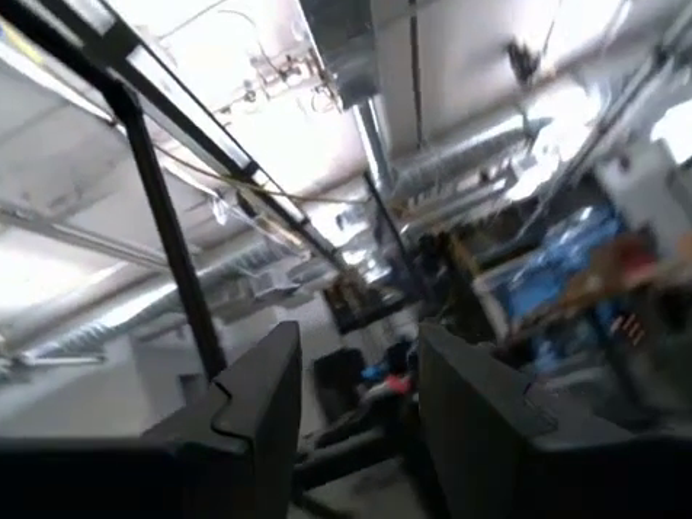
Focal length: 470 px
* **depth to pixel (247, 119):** 2.802 meters
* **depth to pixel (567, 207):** 4.851 meters
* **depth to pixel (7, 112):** 2.096 meters
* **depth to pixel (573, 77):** 4.056 meters
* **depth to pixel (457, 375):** 0.079 meters
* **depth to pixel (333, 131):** 3.294 meters
